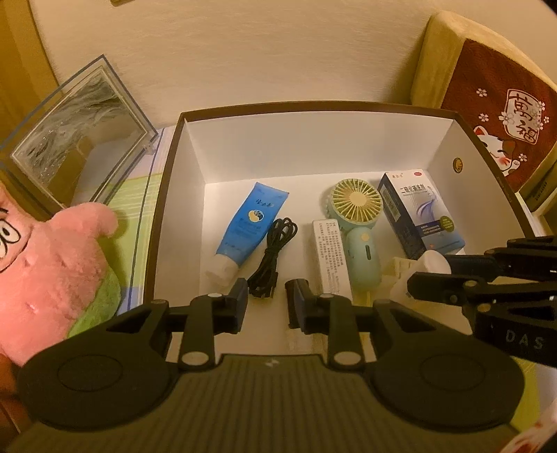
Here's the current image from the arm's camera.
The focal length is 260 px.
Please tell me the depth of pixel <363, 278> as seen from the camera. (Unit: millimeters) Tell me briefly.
Pixel <363, 278> has a depth from the camera of 239 millimeters.
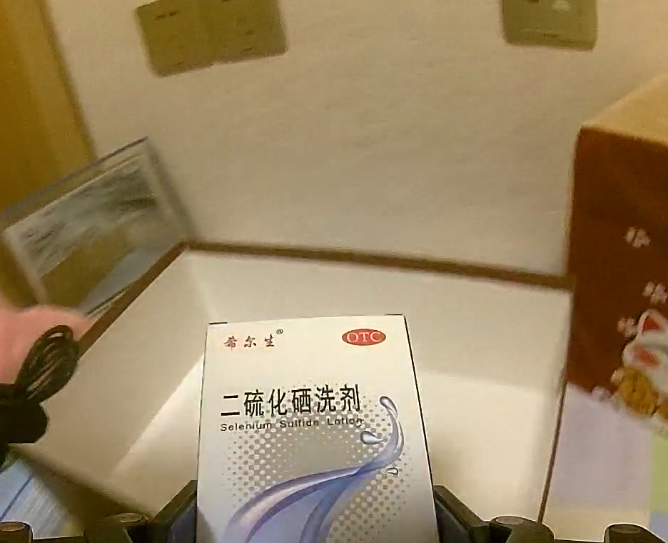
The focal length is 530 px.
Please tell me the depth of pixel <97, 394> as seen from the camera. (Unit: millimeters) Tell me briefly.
Pixel <97, 394> has a depth from the camera of 390 millimeters.
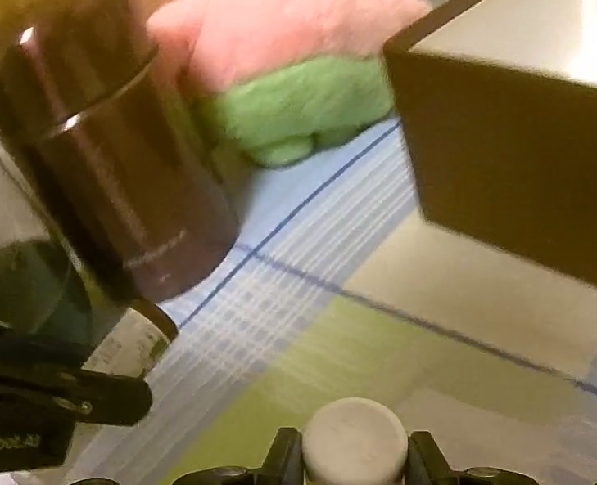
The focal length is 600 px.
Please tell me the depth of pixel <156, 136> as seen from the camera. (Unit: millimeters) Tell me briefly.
Pixel <156, 136> has a depth from the camera of 338 millimeters.
